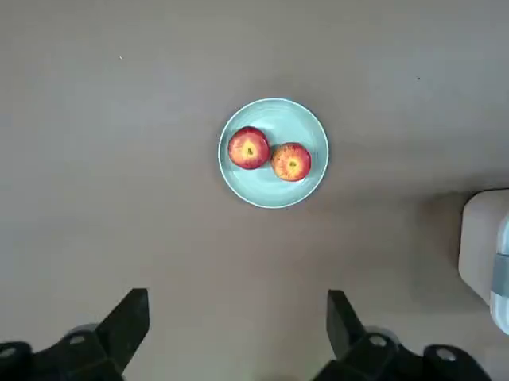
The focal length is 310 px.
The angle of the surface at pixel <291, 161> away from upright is 85 deg.
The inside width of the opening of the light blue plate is 19 cm.
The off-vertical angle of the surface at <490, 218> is 11 deg.
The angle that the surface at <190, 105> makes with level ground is 0 deg.
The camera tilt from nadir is 11 deg.
